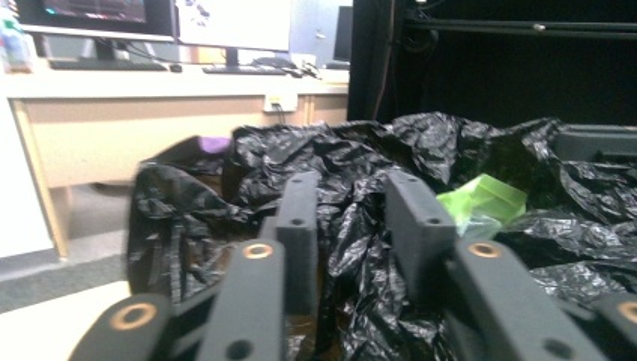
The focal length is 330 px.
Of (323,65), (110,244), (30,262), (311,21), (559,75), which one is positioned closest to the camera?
(559,75)

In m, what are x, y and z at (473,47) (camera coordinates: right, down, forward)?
(0.624, -0.538, 1.308)

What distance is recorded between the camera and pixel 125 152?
1345 mm

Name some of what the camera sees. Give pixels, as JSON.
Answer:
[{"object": "bag", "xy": [353, 248]}, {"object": "green scrap", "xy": [481, 199]}]

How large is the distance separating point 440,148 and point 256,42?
68.96 inches

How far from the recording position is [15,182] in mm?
1165

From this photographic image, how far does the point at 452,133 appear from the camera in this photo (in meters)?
0.234

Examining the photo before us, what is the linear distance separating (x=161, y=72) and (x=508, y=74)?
1.436m

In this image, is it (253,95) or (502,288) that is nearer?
(502,288)

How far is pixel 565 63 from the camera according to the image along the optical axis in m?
1.056

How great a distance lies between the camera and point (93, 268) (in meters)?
1.314

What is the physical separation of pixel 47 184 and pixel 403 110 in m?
1.540

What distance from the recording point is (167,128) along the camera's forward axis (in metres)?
1.388

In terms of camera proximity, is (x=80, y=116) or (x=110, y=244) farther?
(x=110, y=244)

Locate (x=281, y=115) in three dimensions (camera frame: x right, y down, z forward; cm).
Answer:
(-18.7, -32.7, 162.4)

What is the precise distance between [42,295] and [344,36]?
7.019 ft

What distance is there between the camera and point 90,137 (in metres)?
1.253

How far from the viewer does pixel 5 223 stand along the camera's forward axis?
3.926 ft
